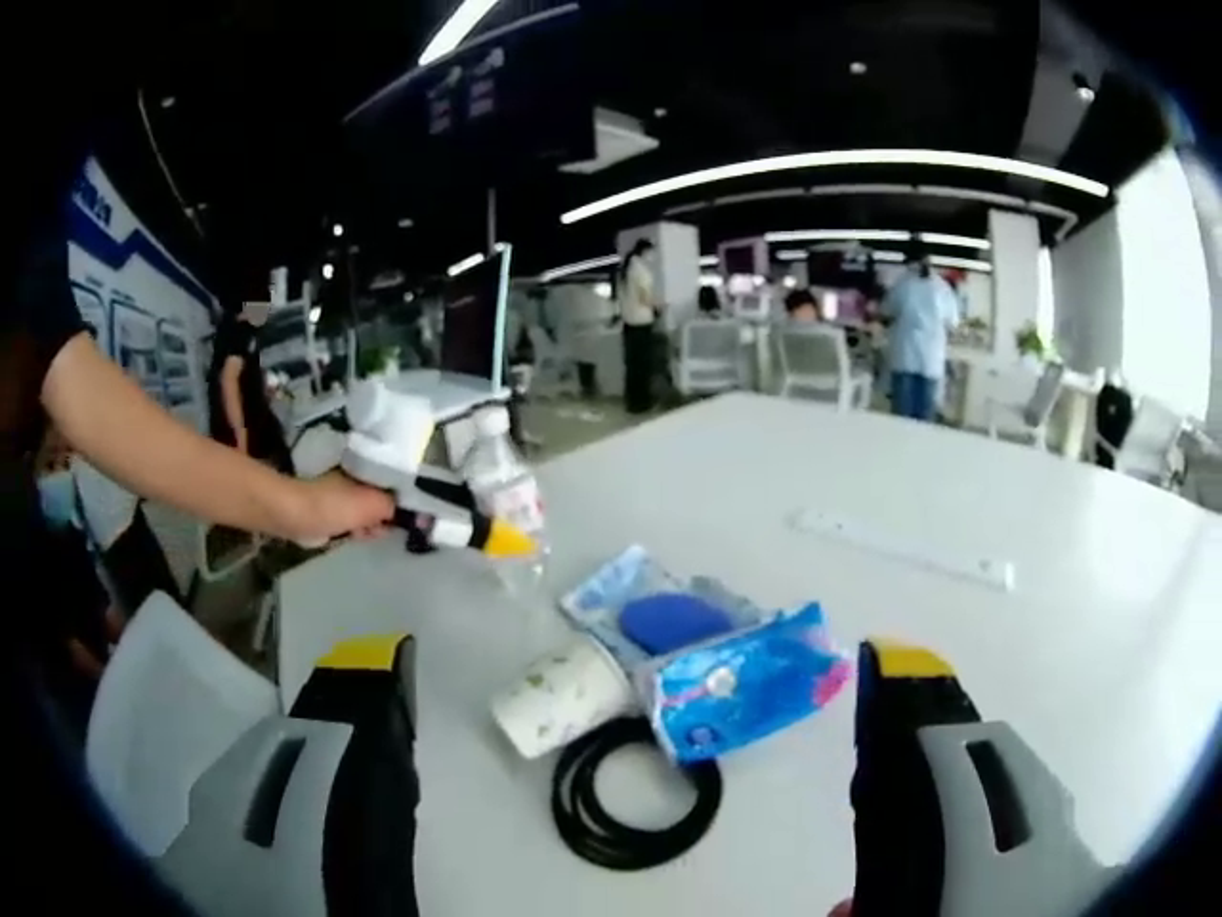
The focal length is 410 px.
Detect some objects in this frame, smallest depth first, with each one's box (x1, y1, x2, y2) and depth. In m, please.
1. white paper cup: [491, 634, 636, 758]; 0.215 m
2. blue tissue pack: [638, 604, 852, 762]; 0.220 m
3. clear plastic bottle: [462, 405, 550, 602]; 0.339 m
4. white power strip: [790, 510, 1016, 592]; 0.438 m
5. computer monitor: [439, 245, 512, 390]; 0.655 m
6. white chair: [773, 323, 873, 411]; 2.227 m
7. white chair: [672, 319, 743, 395]; 3.039 m
8. computer monitor: [718, 237, 769, 277]; 3.112 m
9. computer monitor: [733, 290, 771, 321]; 3.260 m
10. white chair: [527, 325, 580, 399]; 4.562 m

